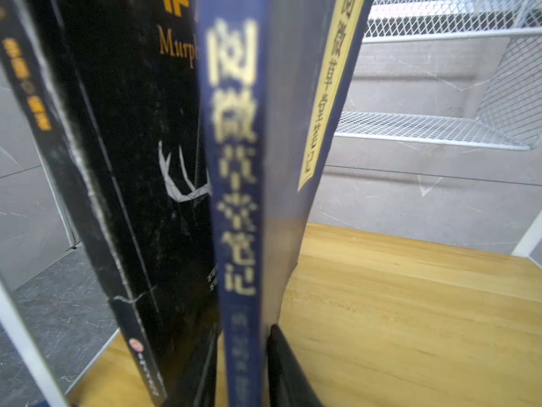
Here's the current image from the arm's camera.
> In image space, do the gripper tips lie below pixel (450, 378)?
No.
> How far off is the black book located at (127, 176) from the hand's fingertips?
7.3 cm.
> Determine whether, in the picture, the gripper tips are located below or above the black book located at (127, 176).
Below.
